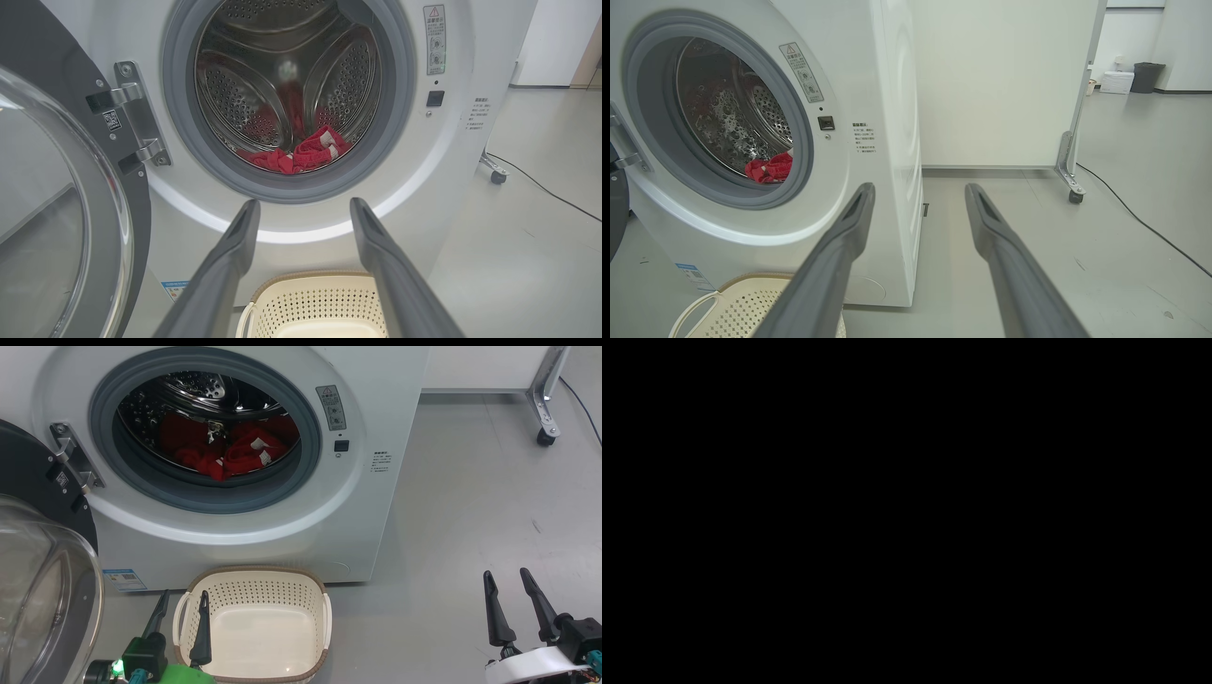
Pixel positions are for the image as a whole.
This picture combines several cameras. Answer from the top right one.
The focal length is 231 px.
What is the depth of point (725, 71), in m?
0.625
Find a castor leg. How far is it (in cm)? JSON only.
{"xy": [1073, 188], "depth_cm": 88.5}
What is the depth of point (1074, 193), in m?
0.873
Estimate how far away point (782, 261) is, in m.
0.490
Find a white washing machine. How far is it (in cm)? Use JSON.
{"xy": [893, 117], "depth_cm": 35.2}
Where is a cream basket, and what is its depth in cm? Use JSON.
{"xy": [742, 299], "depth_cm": 50.0}
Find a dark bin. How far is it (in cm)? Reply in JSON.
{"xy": [1145, 77], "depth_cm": 232.5}
